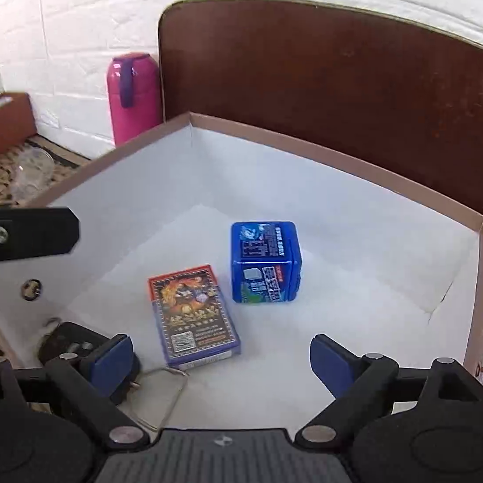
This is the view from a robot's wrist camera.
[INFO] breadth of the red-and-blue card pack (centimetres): 5.8
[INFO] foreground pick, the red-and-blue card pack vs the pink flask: red-and-blue card pack
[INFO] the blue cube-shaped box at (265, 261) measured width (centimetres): 5.6
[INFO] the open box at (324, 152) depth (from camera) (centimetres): 25.5
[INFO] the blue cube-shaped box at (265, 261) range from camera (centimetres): 25.5
